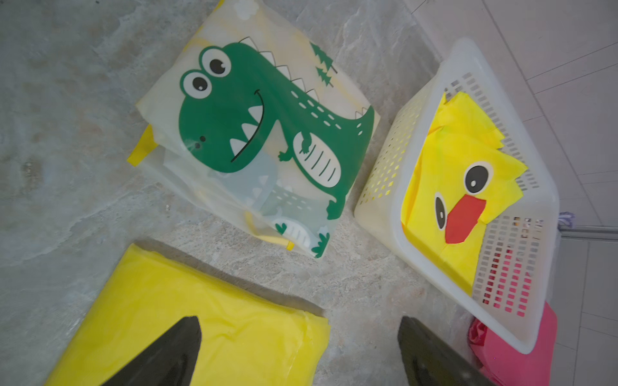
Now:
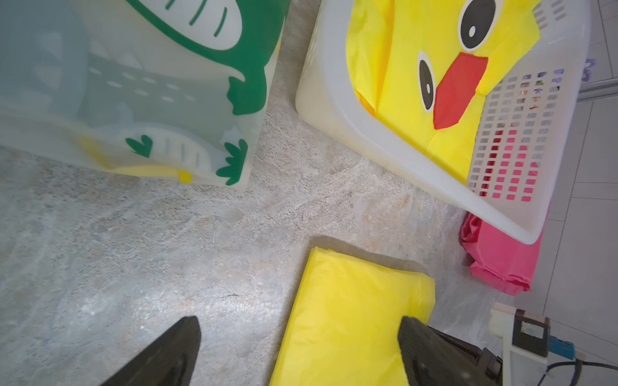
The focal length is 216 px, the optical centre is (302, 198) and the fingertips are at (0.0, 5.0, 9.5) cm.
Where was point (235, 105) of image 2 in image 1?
[329, 214]
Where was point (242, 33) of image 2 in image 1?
[339, 179]
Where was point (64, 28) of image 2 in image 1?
[270, 173]
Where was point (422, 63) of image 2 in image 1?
[437, 199]
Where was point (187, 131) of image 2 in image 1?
[303, 224]
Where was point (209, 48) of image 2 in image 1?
[324, 186]
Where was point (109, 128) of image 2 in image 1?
[270, 217]
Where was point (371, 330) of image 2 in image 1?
out of view
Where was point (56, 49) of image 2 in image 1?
[263, 181]
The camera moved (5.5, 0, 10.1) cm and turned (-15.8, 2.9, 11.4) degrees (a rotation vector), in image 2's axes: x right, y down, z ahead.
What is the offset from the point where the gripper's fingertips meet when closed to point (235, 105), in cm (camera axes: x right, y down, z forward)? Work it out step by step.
In image 1: (329, 214)
Lens distortion: small
Without the rotation = (329, 214) rotated by (15.8, -2.9, -11.4) degrees = (315, 150)
Parallax in x = 315 - 235 = 80 px
Pixels from centre = 315 - 302 = 13 px
Depth = (focal length · move right - pixels from centre · move ahead) / parallax = (216 · 5.5 - 13 · 10.1) / 80 = (1188 - 131.3) / 80 = 1056.7 / 80 = 13.2 cm
Right of the camera ≈ -4.1 cm
Down from the camera ≈ -5.4 cm
Offset = (right, down, depth) - fingertips = (-4.1, -5.4, 13.2) - (0.0, 5.0, 9.5) = (-4.1, -10.4, 3.7) cm
If I closed now, would that point be between the fingertips? no
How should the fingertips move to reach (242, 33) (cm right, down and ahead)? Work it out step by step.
In image 1: (339, 179)
Lens distortion: small
Without the rotation = (339, 179) rotated by (15.8, -2.9, -11.4) degrees = (319, 110)
Parallax in x = 319 - 242 = 77 px
Pixels from centre = 319 - 302 = 17 px
Depth = (focal length · move right - pixels from centre · move ahead) / parallax = (216 · 5.5 - 17 · 10.1) / 77 = (1188 - 171.7) / 77 = 1016.3 / 77 = 13.2 cm
Right of the camera ≈ -3.7 cm
Down from the camera ≈ -9.5 cm
Offset = (right, down, depth) - fingertips = (-3.7, -9.5, 13.2) - (0.0, 5.0, 9.5) = (-3.7, -14.5, 3.7) cm
If I closed now, would that point be between the fingertips? no
